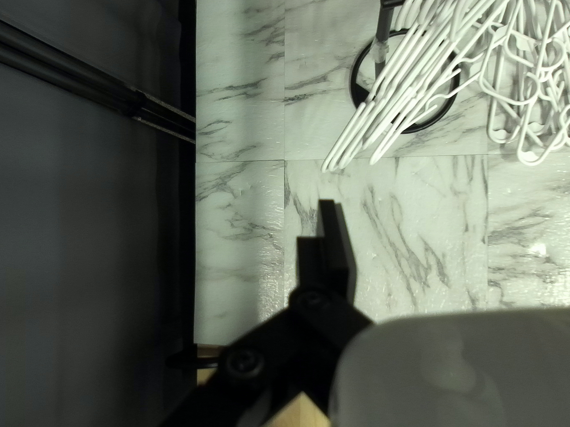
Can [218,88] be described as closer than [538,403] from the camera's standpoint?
No

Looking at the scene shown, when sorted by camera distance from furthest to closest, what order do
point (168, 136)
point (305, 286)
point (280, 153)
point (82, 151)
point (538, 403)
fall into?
1. point (168, 136)
2. point (280, 153)
3. point (82, 151)
4. point (305, 286)
5. point (538, 403)

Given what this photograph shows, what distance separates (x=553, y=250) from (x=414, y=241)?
0.188 meters

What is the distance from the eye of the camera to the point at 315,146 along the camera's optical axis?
0.704 m

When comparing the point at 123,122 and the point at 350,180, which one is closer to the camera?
the point at 350,180

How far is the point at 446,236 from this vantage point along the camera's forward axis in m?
0.654

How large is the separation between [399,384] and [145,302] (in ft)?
2.515

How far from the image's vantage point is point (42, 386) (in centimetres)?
54.4

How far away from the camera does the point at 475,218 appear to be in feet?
2.113

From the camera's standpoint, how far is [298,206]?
70.7 cm

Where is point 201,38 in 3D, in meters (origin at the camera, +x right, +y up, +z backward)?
(-0.143, 0.300, -0.754)

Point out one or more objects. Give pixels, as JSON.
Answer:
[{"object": "hanging hangers", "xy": [397, 95]}]

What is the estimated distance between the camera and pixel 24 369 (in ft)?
1.710

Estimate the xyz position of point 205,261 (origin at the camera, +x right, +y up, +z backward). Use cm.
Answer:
(-13.6, -8.2, -73.9)

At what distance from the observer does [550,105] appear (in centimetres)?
62.2

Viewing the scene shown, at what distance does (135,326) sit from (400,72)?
1.973 ft

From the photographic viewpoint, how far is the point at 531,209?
62.3 centimetres

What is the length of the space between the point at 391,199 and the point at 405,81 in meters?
0.181
